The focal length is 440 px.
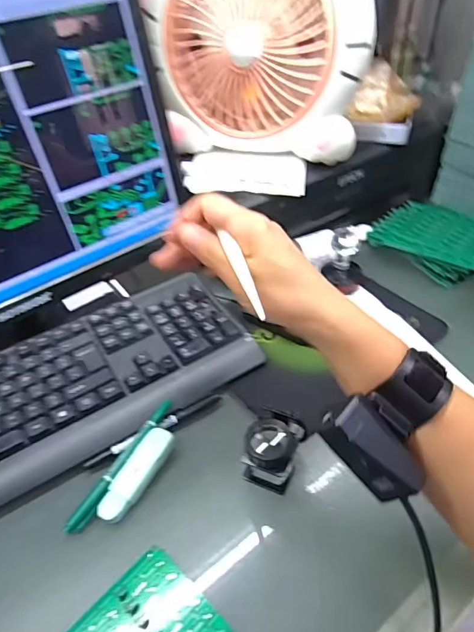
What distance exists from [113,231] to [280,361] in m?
0.24

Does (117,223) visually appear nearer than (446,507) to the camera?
No

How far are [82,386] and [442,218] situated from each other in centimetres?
53.5

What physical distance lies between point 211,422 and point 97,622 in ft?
0.61

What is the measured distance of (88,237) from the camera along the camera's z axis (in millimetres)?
493

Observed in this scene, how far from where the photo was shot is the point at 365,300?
56.0cm

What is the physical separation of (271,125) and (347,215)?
0.17 meters

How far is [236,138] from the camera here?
1.906 ft

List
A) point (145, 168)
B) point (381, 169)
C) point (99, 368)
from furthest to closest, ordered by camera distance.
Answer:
1. point (381, 169)
2. point (145, 168)
3. point (99, 368)

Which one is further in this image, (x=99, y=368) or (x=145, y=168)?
(x=145, y=168)

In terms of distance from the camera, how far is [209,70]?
0.54 metres

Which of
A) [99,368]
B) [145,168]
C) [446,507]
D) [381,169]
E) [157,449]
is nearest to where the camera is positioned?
[446,507]

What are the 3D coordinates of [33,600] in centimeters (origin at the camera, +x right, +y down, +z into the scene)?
(-15.5, 21.7, 33.0)

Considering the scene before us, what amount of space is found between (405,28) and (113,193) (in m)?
0.64

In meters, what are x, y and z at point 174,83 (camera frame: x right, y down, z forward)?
(-0.077, -0.287, 0.559)

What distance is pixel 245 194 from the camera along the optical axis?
1.739ft

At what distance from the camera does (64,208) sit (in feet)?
1.52

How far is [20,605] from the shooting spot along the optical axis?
32.6 centimetres

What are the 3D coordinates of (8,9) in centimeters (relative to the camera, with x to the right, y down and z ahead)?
(-19.0, -25.5, 38.0)

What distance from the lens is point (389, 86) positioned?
63.7 centimetres

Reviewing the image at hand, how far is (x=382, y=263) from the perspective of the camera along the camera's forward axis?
2.105ft

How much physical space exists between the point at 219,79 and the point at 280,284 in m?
0.36

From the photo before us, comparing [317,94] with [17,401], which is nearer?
[17,401]
